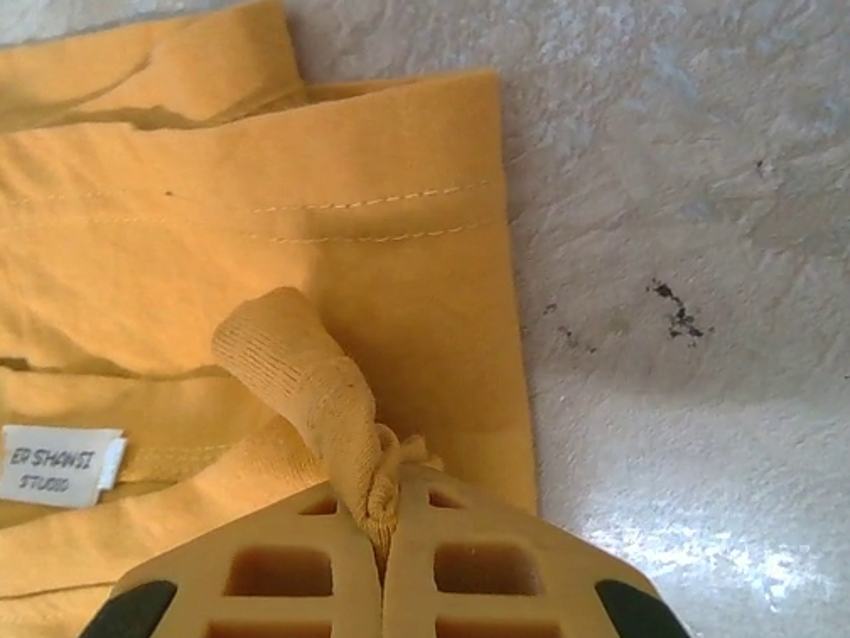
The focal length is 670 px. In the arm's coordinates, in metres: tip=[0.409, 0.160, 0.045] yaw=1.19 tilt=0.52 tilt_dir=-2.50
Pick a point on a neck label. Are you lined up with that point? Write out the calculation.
Neck label: at (53, 466)
Going straight down, the gripper lands at: (447, 436)
Offset right in the image ≈ -0.086 m
Offset up in the image ≈ -0.019 m
Image right, in the arm's axes = (cos(yaw), sin(yaw)) = (cos(1.19), sin(1.19)) = (0.372, 0.928)
Image up, in the arm's axes = (-sin(yaw), cos(yaw)) = (-0.928, 0.372)
Move = offset right × image right + offset up × image up = -0.086 × (0.372, 0.928) + (-0.019) × (-0.928, 0.372) = (-0.014, -0.087) m
Goal = tip + move = (0.409, 0.160) + (-0.014, -0.087) = (0.395, 0.073) m
Distance to move = √((-0.014)² + (-0.087)²) = 0.088 m
Lined up (within 0.02 m)? 0.088 ≥ 0.02, so no
